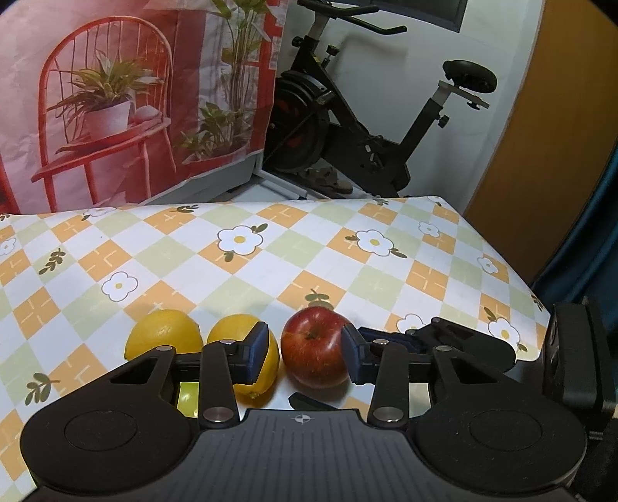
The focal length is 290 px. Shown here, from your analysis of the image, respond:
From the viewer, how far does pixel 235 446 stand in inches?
1.94

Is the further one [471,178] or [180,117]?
[471,178]

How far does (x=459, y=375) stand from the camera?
0.269 feet

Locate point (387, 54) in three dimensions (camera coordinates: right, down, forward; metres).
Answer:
(0.392, -0.952, 1.041)

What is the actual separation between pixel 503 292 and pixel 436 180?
1.06 metres

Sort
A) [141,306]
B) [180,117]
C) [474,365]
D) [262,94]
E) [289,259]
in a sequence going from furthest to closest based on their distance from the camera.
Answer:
[262,94] > [180,117] > [289,259] > [141,306] > [474,365]

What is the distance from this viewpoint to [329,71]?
123.5 cm

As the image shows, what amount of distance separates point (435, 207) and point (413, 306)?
28.7 centimetres

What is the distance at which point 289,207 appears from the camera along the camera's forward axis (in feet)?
1.39

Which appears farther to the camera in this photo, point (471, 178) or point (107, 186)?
point (471, 178)

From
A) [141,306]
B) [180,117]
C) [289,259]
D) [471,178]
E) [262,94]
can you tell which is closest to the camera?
[141,306]

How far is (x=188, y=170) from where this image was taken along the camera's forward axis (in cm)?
93.7

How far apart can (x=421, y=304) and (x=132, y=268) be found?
337 mm

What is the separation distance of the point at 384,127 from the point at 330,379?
4.347 ft

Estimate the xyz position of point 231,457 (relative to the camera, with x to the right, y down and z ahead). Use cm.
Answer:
(-1.4, 3.8, 4.6)

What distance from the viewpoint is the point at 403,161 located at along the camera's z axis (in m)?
1.05

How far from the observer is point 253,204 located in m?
0.41

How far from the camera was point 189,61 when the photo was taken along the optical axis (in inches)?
26.48

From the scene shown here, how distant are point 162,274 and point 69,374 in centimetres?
15.0

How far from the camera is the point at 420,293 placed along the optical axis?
332mm

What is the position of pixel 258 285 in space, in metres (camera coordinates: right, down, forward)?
(-0.047, 0.025, 0.304)

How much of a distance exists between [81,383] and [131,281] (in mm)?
126

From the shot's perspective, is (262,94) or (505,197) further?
(262,94)
